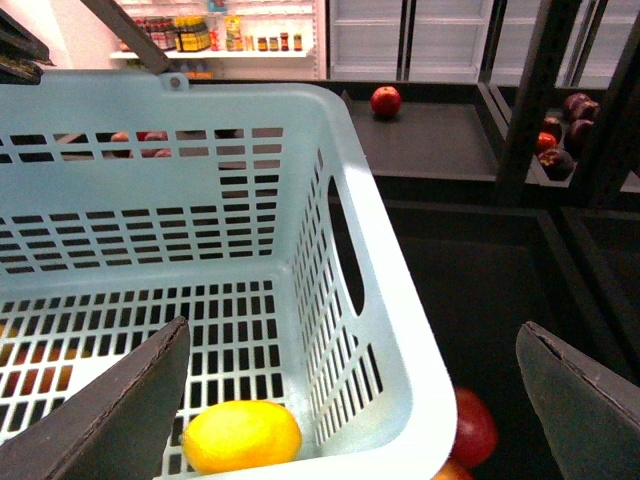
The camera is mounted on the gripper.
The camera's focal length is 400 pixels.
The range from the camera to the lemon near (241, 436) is 26 cm.
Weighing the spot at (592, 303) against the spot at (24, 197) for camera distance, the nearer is the spot at (24, 197).
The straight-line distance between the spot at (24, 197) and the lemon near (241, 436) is 26 cm.
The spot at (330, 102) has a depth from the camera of 29 cm.
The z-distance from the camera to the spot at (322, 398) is 29 cm.
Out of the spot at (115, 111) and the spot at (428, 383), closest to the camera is the spot at (428, 383).
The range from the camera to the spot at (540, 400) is 9 cm.
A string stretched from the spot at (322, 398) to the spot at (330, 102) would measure 22 cm.
